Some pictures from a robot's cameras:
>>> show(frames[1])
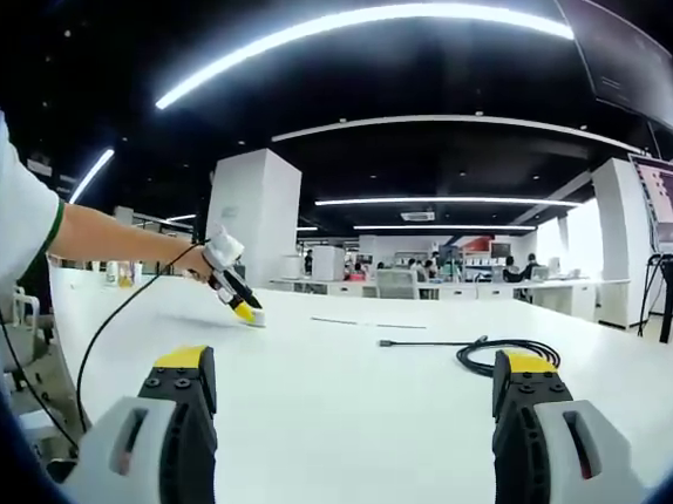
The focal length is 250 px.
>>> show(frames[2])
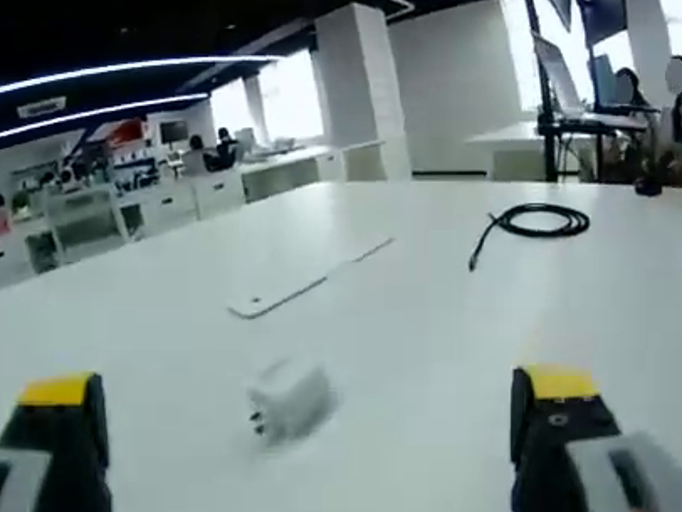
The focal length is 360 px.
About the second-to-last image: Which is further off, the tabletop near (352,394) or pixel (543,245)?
Pixel (543,245).
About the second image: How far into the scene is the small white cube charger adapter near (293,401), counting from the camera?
~0.22 m.
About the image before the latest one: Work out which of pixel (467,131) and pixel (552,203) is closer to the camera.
Pixel (467,131).
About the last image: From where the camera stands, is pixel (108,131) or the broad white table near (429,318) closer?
The broad white table near (429,318).
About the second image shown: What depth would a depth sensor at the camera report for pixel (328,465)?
~0.19 m.
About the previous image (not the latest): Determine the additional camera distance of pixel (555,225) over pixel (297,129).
~1.45 m.
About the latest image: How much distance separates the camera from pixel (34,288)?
~0.56 m.
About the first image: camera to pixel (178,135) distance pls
~2.90 m.
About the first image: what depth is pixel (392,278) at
~2.30 m.
